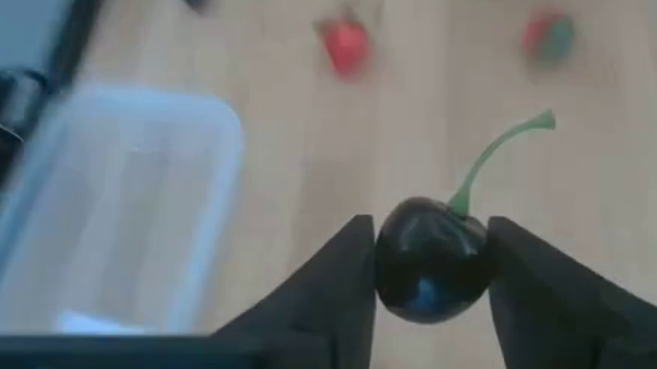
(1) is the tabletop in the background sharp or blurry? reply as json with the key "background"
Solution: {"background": "blurry"}
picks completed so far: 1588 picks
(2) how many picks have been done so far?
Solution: 1588 picks
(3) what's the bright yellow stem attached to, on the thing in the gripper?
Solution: the stem is green, on a dark fruit
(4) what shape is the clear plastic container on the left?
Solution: rectangular with rounded corners
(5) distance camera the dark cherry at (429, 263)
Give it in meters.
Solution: 0.092
